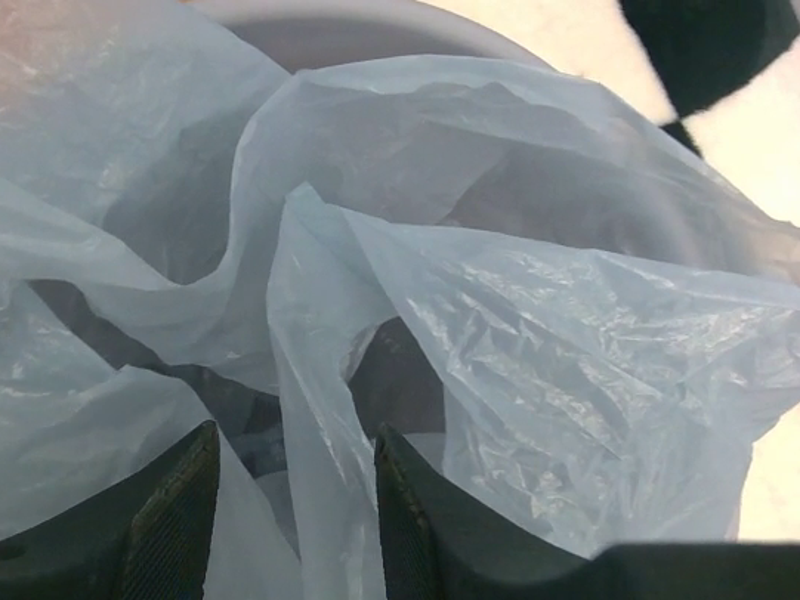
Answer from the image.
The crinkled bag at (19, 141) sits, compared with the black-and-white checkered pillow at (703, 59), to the left in the photo.
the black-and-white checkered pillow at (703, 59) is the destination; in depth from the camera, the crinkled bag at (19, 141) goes farther
